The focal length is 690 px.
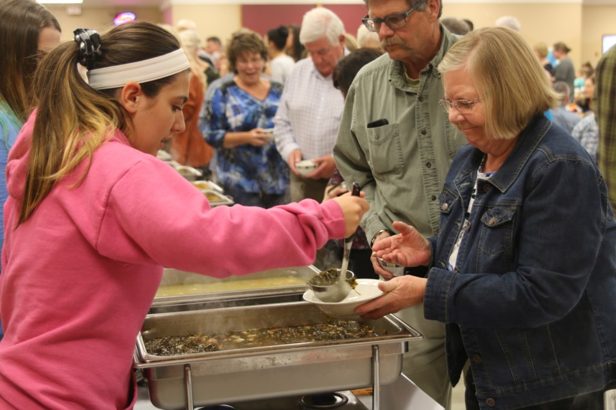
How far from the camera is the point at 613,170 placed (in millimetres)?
2553

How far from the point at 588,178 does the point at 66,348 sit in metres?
1.03

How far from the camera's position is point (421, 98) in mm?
2051

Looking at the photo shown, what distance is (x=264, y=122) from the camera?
4.20 metres

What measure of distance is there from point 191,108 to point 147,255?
384cm

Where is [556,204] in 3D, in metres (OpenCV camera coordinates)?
(0.49, 0.00, 1.36)

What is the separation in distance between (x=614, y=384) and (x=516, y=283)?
36cm

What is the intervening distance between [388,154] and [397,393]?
31.5 inches

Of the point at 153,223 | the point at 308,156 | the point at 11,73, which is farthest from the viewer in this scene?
the point at 308,156

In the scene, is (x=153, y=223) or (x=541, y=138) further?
(x=541, y=138)

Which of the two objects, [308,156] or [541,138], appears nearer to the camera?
[541,138]

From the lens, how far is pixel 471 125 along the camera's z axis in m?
1.50

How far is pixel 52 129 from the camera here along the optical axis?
1161 millimetres

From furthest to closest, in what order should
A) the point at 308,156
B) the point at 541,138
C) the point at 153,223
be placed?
1. the point at 308,156
2. the point at 541,138
3. the point at 153,223

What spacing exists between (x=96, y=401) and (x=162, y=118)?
0.50 meters

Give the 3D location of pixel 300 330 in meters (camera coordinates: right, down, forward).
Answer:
(-0.02, 0.31, 1.70)

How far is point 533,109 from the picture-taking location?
4.80 feet

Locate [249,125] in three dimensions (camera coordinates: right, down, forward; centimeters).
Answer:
(-35, -48, 418)

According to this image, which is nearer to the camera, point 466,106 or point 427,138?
point 466,106

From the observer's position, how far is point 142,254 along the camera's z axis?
1105mm

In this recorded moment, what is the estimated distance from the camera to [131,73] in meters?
1.21

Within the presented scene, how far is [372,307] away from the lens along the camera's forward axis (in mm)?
1521

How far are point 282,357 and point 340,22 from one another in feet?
8.67
